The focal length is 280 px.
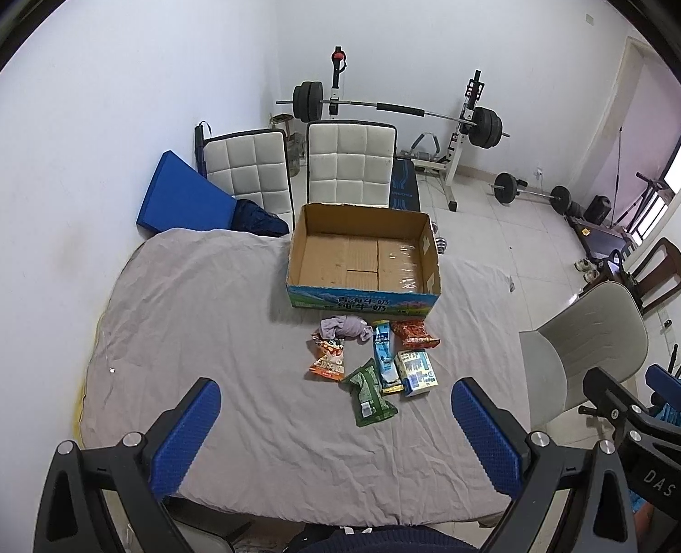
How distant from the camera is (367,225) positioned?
2.449ft

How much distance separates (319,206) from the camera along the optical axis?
71.1 cm

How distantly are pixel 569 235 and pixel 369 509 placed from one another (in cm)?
290.9

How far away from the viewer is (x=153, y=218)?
0.749m

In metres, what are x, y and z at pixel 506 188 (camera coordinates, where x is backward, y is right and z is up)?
(-2.068, 1.453, 0.798)

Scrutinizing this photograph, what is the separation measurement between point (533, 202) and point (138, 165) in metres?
3.084

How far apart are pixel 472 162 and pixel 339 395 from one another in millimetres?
2495

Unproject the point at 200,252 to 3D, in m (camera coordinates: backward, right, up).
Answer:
(-0.720, -0.395, 0.072)

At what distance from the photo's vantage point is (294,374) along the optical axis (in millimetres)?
550

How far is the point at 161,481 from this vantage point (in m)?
0.056

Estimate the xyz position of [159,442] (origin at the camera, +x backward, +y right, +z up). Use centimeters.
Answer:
(-6.4, -5.8, -5.3)

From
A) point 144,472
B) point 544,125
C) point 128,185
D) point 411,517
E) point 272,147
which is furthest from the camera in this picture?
point 544,125

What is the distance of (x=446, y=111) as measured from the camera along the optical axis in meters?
1.902

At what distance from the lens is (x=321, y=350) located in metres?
0.563

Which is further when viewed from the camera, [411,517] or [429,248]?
[429,248]

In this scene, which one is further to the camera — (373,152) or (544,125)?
(544,125)

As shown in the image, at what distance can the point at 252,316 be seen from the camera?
623mm

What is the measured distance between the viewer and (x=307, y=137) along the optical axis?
3.678 ft

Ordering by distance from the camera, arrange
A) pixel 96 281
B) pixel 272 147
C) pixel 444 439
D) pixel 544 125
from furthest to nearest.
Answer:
pixel 544 125 > pixel 272 147 > pixel 96 281 > pixel 444 439

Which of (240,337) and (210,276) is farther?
(210,276)

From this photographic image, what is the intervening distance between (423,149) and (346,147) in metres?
1.322

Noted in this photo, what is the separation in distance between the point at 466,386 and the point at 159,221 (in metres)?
0.963

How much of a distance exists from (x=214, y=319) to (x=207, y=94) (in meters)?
1.050
